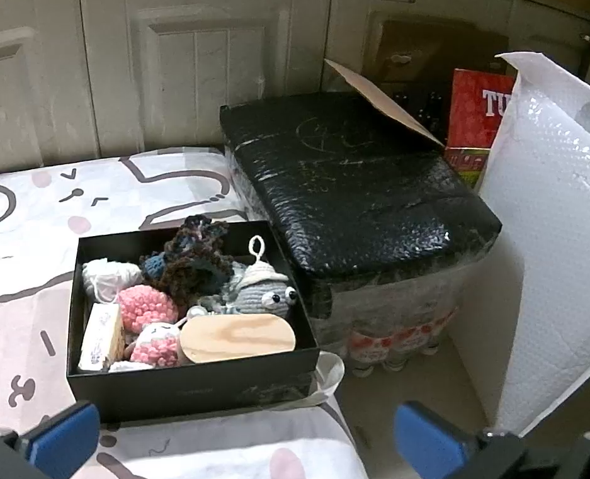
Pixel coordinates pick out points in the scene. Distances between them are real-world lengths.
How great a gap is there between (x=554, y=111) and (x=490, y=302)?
259 millimetres

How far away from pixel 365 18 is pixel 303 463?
619mm

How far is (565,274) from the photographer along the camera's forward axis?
17.93 inches

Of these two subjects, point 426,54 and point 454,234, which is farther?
point 426,54

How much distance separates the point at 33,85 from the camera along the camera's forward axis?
0.562 metres

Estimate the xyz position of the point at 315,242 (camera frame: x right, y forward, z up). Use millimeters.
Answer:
(19, 453, -2)

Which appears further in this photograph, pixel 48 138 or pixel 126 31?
pixel 48 138

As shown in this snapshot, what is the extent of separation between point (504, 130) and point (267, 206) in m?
0.331

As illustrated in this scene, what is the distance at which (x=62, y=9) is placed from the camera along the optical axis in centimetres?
50.8

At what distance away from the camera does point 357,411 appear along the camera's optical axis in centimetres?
55.4

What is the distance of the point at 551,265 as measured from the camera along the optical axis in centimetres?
47.5

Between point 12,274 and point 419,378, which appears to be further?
point 419,378

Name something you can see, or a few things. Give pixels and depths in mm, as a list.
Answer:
- red carton (478, 116): 587 mm
- white bubble mailer (582, 245): 433 mm
- white ball (110, 274): 412 mm
- black wrapped package (354, 188): 511 mm
- black open box (190, 387): 341 mm
- small carton (101, 337): 351 mm

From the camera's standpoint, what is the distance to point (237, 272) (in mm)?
466

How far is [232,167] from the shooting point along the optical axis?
625mm

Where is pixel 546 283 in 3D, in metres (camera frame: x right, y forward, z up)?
(0.291, 0.482, -0.043)

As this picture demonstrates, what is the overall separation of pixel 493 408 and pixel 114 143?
671mm

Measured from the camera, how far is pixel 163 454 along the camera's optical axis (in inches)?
12.92
